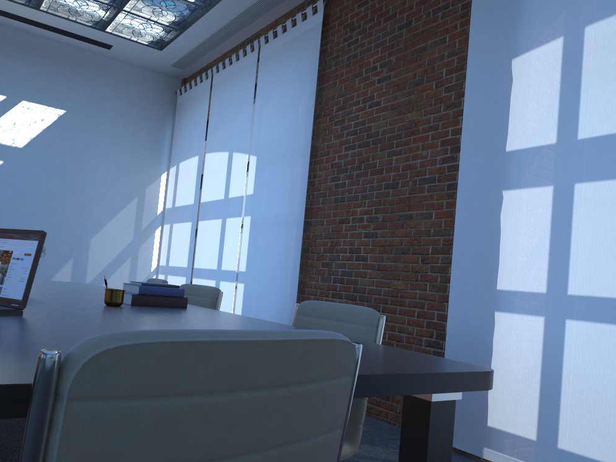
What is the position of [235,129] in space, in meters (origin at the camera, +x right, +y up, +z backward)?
(-0.88, 1.22, -6.66)

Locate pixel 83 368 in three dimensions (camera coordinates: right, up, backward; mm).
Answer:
(-246, -150, -590)

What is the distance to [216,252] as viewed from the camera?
6677 millimetres

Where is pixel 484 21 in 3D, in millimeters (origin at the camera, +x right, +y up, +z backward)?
(1192, 1414, -3739)

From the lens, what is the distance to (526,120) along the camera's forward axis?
3.36 meters

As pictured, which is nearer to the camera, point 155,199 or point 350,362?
point 350,362

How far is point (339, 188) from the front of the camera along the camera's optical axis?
4.94 meters

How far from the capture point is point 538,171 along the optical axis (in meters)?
3.25

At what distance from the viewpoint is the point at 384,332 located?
4221 mm

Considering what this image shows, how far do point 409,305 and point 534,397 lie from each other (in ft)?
3.89

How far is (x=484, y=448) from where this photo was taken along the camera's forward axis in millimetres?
3277

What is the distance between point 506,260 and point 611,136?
890 millimetres

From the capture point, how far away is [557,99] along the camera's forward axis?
321 centimetres

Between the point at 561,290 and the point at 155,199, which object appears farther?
the point at 155,199

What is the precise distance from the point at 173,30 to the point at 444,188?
4623 mm

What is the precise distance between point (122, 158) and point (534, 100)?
626 centimetres

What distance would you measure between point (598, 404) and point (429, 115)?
2.31m

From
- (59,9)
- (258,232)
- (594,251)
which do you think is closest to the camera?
(594,251)

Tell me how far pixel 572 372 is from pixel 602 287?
0.49 meters

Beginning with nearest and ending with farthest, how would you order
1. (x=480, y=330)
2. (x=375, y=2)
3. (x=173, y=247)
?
(x=480, y=330) → (x=375, y=2) → (x=173, y=247)

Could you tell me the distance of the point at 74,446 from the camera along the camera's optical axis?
594mm

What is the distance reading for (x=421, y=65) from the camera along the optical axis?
4288mm

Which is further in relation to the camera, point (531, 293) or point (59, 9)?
point (59, 9)
